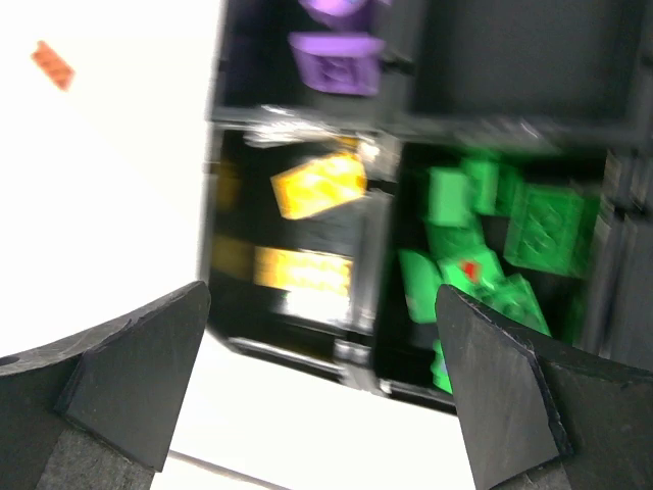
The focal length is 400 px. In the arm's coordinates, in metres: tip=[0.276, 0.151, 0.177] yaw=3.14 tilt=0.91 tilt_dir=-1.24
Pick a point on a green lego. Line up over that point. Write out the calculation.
Green lego: at (422, 280)
Where the gripper would land: (385, 271)
Gap right in the picture ≈ 0.012 m
Gap up in the picture ≈ -0.010 m
Picture right, in the arm's axes = (cos(yaw), sin(yaw)) = (cos(3.14), sin(3.14)) = (-1.000, 0.002)
Picture up, in the arm's axes = (-sin(yaw), cos(yaw)) = (-0.002, -1.000)
Move = gap right * picture right + gap up * picture up = 0.012 * (-1.000, 0.002) + (-0.010) * (-0.002, -1.000) = (-0.012, 0.010) m
Target = tip + move = (0.276, 0.151) + (-0.012, 0.010) = (0.264, 0.161) m
Length of the move = sqrt((-0.012)^2 + 0.010^2) = 0.016 m
Lined up already (within 0.02 m)? 0.016 < 0.02, so yes
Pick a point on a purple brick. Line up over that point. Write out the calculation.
Purple brick: at (339, 63)
Where the gripper would land: (385, 271)
Gap right in the picture ≈ -0.042 m
Gap up in the picture ≈ 0.135 m
Picture right, in the arm's axes = (cos(yaw), sin(yaw)) = (cos(3.14), sin(3.14)) = (-1.000, 0.002)
Picture up, in the arm's axes = (-sin(yaw), cos(yaw)) = (-0.002, -1.000)
Move = gap right * picture right + gap up * picture up = -0.042 * (-1.000, 0.002) + 0.135 * (-0.002, -1.000) = (0.042, -0.135) m
Target = tip + move = (0.276, 0.151) + (0.042, -0.135) = (0.318, 0.016) m
Length of the move = sqrt(0.042^2 + (-0.135)^2) = 0.141 m
Lined up already (within 0.02 m)? 0.141 >= 0.02, so no
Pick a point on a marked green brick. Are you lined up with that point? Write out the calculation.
Marked green brick: at (447, 240)
Where the gripper would land: (385, 271)
Gap right in the picture ≈ 0.025 m
Gap up in the picture ≈ 0.016 m
Picture right, in the arm's axes = (cos(yaw), sin(yaw)) = (cos(3.14), sin(3.14)) = (-1.000, 0.002)
Picture up, in the arm's axes = (-sin(yaw), cos(yaw)) = (-0.002, -1.000)
Move = gap right * picture right + gap up * picture up = 0.025 * (-1.000, 0.002) + 0.016 * (-0.002, -1.000) = (-0.025, -0.016) m
Target = tip + move = (0.276, 0.151) + (-0.025, -0.016) = (0.251, 0.135) m
Length of the move = sqrt((-0.025)^2 + (-0.016)^2) = 0.030 m
Lined up (within 0.02 m)? 0.030 >= 0.02, so no
